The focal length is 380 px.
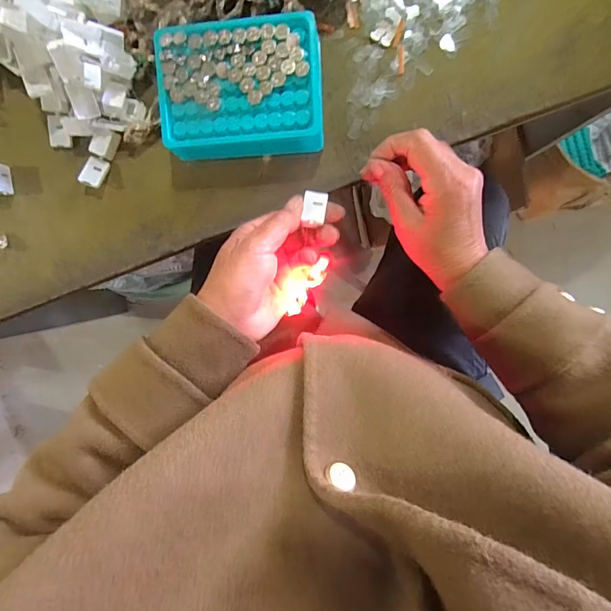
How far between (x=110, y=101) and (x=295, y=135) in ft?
0.543

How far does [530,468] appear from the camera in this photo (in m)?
0.164

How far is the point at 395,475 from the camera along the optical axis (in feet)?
0.606

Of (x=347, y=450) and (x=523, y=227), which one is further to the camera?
(x=523, y=227)

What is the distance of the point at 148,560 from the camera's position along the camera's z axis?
15.2cm

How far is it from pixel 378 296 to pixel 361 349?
0.888 ft

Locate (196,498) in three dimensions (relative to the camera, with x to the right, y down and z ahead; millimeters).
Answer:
(-50, 88, 172)

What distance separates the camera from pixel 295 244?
0.326 metres

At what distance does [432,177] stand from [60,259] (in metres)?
0.340

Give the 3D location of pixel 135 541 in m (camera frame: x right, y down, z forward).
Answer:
(-0.069, 0.096, 0.154)

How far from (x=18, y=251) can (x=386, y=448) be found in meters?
0.384

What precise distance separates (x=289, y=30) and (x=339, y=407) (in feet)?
0.938

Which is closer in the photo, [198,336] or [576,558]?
[576,558]

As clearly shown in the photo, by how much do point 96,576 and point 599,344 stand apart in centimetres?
32.9

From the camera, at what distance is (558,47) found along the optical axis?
1.026 feet

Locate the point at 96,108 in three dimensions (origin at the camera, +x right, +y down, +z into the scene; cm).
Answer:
(-17.9, -16.9, 32.4)

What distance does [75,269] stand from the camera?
361 millimetres

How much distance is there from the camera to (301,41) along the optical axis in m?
0.296

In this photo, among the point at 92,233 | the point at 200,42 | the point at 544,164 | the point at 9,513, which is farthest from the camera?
the point at 544,164

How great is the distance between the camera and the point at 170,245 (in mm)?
354

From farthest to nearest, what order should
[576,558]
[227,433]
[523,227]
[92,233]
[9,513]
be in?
[523,227] → [92,233] → [9,513] → [227,433] → [576,558]

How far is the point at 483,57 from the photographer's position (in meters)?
0.320

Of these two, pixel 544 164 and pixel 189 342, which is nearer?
pixel 189 342
